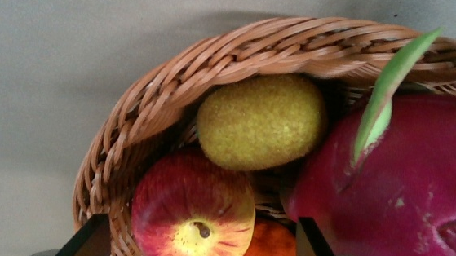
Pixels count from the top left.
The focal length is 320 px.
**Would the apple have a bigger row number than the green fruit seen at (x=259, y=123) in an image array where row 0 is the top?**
Yes

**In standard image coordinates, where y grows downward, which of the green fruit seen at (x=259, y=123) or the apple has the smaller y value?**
The green fruit

